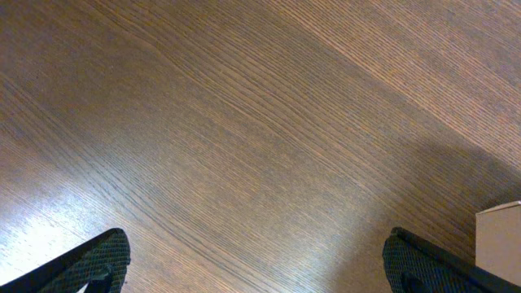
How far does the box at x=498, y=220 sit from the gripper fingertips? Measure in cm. about 26.2 centimeters
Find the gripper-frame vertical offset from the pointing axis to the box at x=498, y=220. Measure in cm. down by 9.3 centimeters
